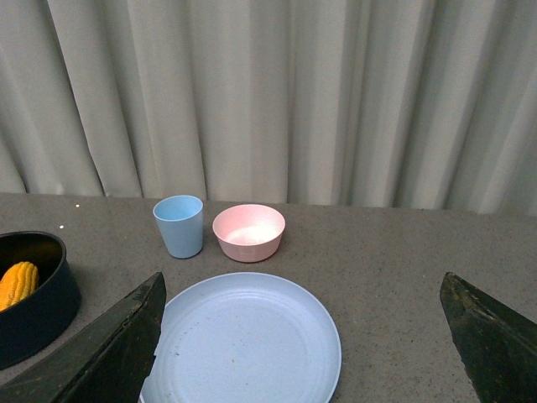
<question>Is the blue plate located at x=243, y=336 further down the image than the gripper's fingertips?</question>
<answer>Yes</answer>
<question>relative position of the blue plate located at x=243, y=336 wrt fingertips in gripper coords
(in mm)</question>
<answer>Left by 40 mm / down by 274 mm / forward by 198 mm</answer>
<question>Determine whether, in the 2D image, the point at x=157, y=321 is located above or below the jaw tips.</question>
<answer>Below</answer>
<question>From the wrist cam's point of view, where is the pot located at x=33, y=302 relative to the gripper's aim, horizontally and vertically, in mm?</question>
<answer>Left by 274 mm / down by 212 mm</answer>
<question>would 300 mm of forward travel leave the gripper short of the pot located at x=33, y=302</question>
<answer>No</answer>
